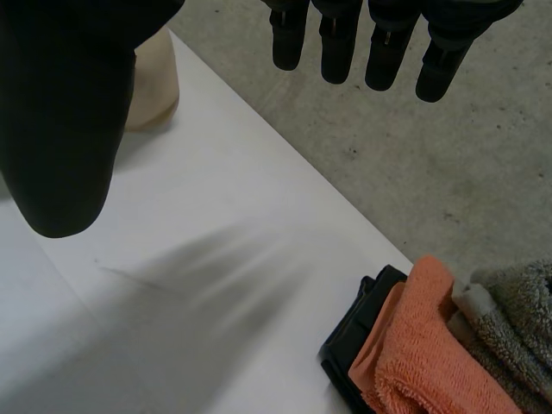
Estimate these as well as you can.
Operator: Tell me the distance from the viewpoint to the point at (229,117). Report lengths in cm. Just the number.
Robot: 57.2
Operator: what depth is the point at (473,293) at
Report lengths in cm. Just the number.
Robot: 23.9
Operator: Work out how far the point at (402,373) is from the point at (39,341). Report lengths in cm. Just the number.
Robot: 19.2
Operator: farther from camera: the point at (266,58) or the point at (402,373)?
Robot: point at (266,58)
Operator: Estimate how far the point at (473,293) lies from the point at (229,117) in the physical scene. Report lengths in cm. Just the number.
Robot: 44.8
Operator: For the log: distance between the point at (266,58) and the point at (103,316), in cm? Just the number.
Robot: 62.3
Operator: Work out how far the point at (187,48) is from the camera's viewpoint. Report lengths in cm. Just the number.
Robot: 75.0
Operator: nearer the camera? the point at (103,316) or the point at (39,341)
Robot: point at (39,341)
